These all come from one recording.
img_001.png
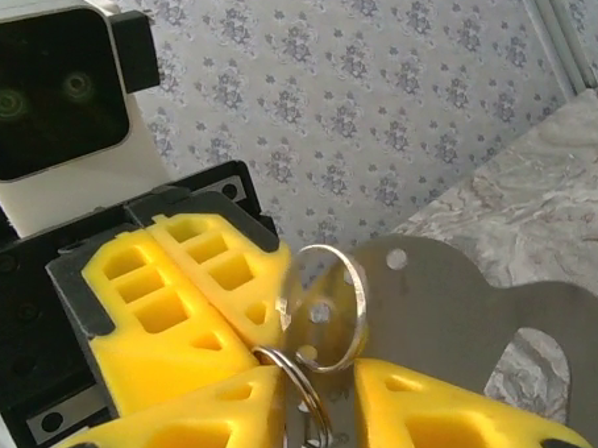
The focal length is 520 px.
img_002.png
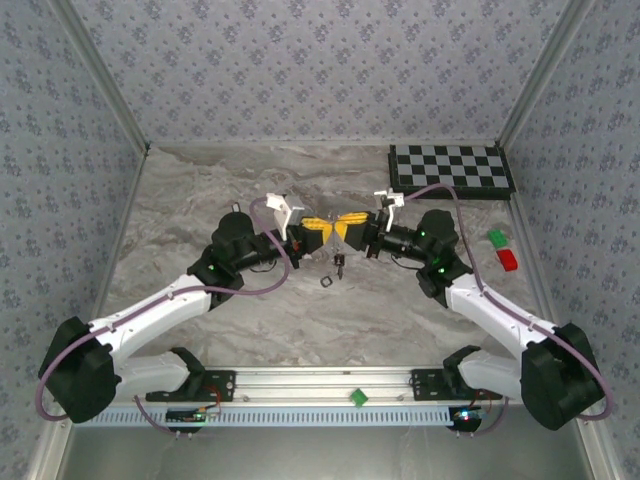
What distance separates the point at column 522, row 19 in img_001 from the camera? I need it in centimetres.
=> Its depth is about 76.2 centimeters.
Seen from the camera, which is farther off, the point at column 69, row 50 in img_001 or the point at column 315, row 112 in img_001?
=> The point at column 315, row 112 in img_001, I'd say.
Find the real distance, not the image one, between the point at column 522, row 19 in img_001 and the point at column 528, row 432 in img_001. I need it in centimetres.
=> It's about 83.8 centimeters.
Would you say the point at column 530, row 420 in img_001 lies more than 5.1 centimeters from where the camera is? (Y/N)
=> Y
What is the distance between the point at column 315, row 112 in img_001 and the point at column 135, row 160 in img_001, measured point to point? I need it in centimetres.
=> They're about 59.7 centimeters apart.
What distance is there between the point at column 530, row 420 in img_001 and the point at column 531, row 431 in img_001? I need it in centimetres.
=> The distance is about 0.3 centimeters.
